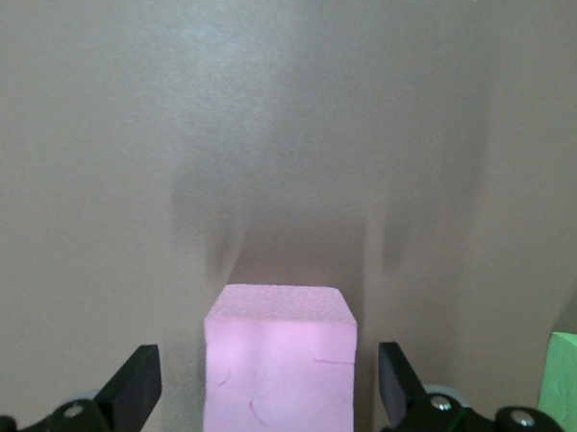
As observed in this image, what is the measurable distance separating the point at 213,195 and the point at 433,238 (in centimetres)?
12.1

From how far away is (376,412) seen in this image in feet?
0.680

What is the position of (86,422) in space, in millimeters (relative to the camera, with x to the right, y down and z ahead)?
(-54, 55, 99)

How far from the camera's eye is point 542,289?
0.204 meters

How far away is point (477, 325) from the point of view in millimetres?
205

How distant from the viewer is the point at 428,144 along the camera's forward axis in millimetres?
198

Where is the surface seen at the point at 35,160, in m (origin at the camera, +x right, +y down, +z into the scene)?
(-0.133, -0.029, 0.196)

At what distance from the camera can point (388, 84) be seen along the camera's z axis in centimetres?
19.5

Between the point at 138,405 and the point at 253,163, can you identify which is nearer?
the point at 138,405

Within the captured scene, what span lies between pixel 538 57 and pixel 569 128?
42 millimetres

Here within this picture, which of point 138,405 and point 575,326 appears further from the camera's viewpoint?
point 575,326

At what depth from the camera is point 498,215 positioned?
0.201 m

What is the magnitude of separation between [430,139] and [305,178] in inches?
2.76

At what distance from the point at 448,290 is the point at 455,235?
3.1cm

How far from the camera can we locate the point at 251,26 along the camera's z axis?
7.56 inches

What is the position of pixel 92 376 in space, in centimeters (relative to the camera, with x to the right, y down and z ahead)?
(-10.5, 8.6, 19.9)

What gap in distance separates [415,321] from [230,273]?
0.345 ft

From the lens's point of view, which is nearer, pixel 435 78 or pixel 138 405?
pixel 138 405

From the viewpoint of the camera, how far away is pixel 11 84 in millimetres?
193

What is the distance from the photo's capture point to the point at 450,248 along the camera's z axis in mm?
202

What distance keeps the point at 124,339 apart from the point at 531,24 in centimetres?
27.4
